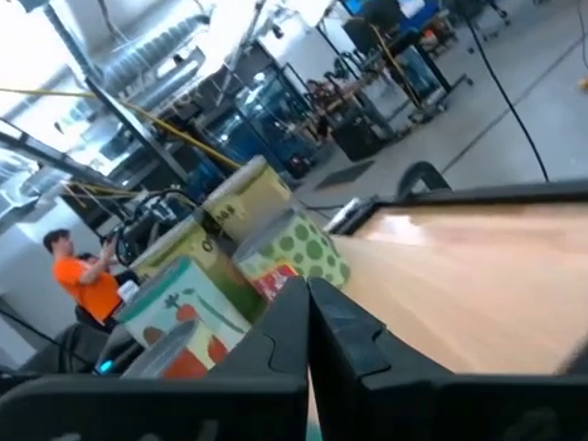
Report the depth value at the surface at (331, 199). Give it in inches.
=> 184.6
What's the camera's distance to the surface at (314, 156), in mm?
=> 5616
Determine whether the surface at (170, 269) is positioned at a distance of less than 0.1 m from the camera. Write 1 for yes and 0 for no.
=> 0
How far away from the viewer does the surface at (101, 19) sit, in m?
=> 4.170
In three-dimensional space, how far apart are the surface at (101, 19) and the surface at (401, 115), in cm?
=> 345.1
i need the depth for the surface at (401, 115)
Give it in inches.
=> 189.8
